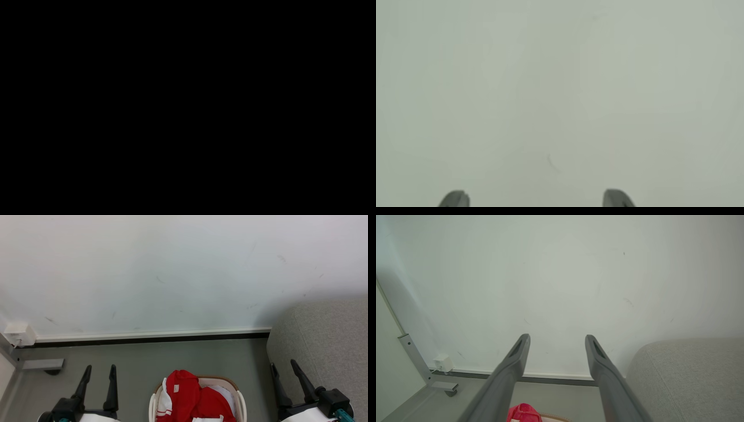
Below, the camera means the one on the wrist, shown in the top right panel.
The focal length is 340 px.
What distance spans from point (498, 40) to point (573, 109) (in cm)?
16.4

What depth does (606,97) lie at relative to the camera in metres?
0.586

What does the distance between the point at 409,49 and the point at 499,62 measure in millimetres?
140

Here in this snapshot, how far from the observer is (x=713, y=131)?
63.1 cm

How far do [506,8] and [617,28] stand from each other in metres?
0.173

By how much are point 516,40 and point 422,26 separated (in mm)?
142

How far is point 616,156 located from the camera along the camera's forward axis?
0.613 metres

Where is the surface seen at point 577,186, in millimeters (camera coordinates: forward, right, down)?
(616, 33, 155)

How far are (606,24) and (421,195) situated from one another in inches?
16.86

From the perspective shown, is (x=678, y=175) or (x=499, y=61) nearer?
(x=499, y=61)

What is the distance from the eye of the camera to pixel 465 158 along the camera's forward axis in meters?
0.571

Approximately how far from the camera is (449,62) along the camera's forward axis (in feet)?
1.750

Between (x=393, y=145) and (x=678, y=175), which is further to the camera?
(x=678, y=175)

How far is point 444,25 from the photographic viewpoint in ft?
1.713

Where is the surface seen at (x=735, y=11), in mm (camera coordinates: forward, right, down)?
(587, 276, -141)

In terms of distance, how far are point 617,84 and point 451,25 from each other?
0.919ft

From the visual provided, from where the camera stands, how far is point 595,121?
0.593 meters

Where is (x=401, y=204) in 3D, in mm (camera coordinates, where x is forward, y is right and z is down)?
(570, -292, 181)

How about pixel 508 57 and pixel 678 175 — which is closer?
pixel 508 57

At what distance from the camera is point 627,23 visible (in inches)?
22.24

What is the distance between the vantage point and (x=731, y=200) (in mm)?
673
